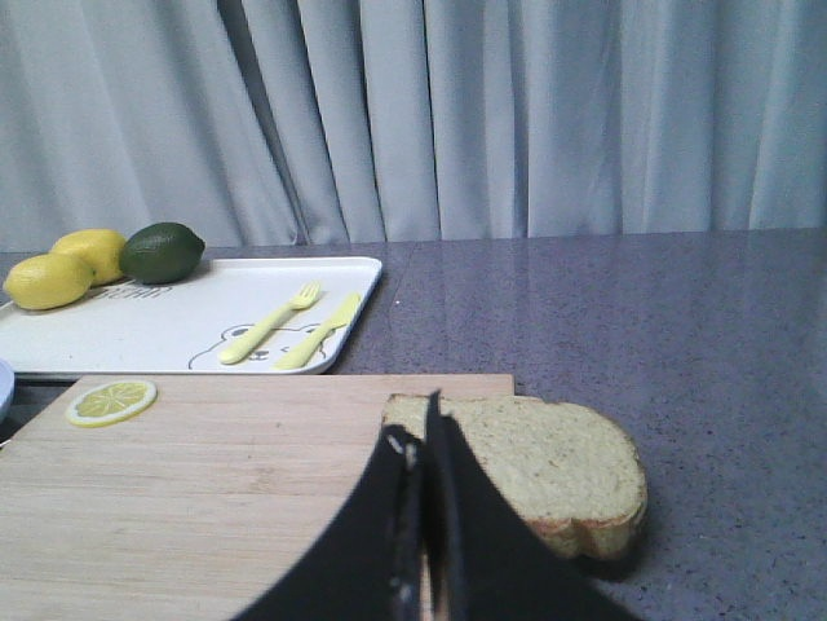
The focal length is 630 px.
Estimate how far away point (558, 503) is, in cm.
30.1
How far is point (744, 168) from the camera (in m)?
0.731
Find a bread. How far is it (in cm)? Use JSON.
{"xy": [561, 462], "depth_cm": 32.9}
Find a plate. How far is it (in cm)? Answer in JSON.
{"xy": [127, 326], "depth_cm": 61.5}
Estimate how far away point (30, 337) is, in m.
0.608
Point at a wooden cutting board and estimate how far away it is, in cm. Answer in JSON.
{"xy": [164, 514], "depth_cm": 34.2}
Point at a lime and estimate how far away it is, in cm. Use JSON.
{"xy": [162, 252], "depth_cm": 69.0}
